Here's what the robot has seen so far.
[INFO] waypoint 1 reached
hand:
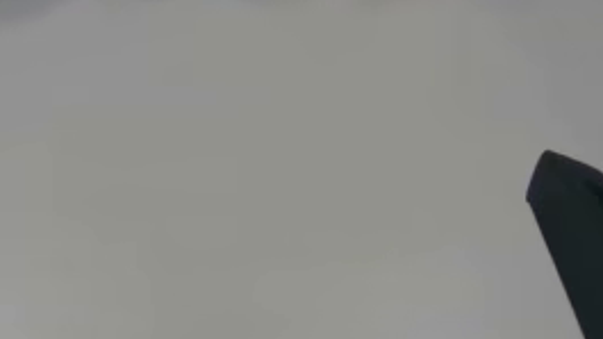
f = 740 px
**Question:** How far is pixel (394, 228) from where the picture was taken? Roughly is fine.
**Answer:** Roughly 13 in.

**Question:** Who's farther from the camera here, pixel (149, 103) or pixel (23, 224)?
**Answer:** Pixel (149, 103).

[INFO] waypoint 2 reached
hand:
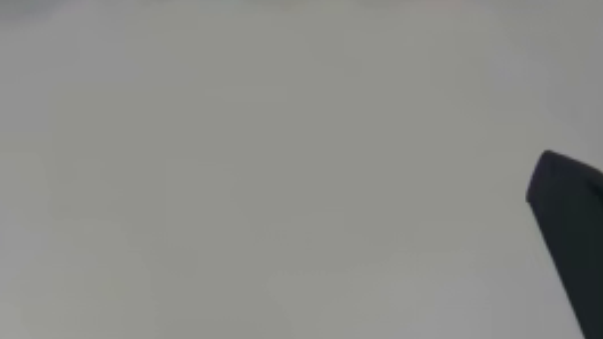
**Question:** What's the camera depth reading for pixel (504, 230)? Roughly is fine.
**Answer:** Roughly 13 in.

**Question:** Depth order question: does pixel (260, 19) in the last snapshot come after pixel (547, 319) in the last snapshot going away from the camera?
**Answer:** Yes.

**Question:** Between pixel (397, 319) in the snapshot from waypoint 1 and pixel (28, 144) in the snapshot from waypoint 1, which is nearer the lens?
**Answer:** Pixel (397, 319) in the snapshot from waypoint 1.

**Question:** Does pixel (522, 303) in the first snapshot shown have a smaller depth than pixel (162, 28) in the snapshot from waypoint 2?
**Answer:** Yes.

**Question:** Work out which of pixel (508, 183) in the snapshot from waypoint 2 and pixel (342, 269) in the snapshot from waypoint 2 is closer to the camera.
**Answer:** Pixel (342, 269) in the snapshot from waypoint 2.

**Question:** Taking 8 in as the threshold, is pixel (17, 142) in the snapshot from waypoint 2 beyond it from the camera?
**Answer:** Yes.

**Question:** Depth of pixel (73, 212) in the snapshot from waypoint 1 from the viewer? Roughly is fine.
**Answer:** Roughly 12 in.

